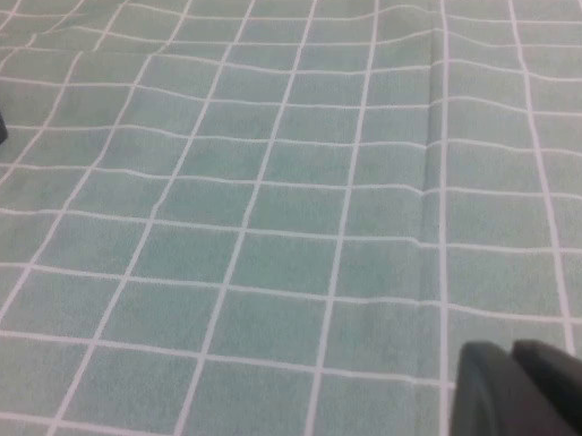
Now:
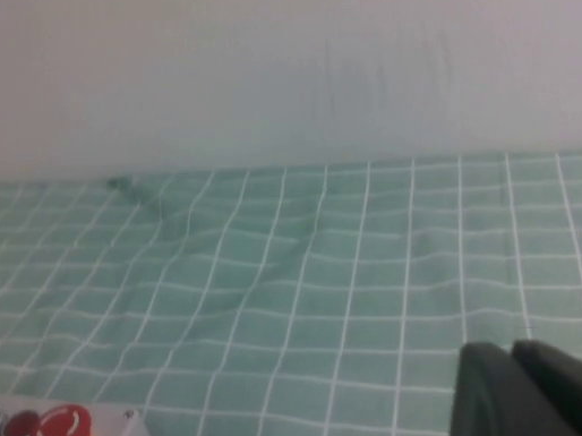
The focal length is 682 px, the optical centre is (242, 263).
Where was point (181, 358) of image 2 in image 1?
[46, 41]
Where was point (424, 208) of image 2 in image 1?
out of view
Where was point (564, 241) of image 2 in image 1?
out of view
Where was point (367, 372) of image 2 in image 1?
[262, 59]
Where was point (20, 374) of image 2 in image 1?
out of view
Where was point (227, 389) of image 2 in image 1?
[95, 66]
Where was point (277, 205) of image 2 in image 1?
out of view
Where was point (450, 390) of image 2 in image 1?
[352, 72]
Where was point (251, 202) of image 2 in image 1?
out of view
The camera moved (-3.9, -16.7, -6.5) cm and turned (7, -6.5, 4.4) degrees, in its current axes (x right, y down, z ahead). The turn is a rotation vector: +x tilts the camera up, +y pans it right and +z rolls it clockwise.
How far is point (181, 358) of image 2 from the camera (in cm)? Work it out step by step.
Match in image 1: (46, 41)
Lens distortion: small
Without the rotation = (46, 41) rotated by (-7, 6.5, -4.4) degrees = (120, 146)
Parallax in y = 146 − 358 = -212 px
Pixels from centre = 146 − 263 = -117 px
Depth = (focal length × move down − pixels from centre × move ahead) / parallax = (682 × (-16.7) − (-117) × (-6.5)) / (-212) = (-11389.4 − 760.5) / (-212) = -12149.9 / (-212) = 57.3 cm
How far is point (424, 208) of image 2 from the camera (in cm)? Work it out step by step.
Match in image 1: out of view, so can't triangulate
Depth by eye ≈ 68.8 cm
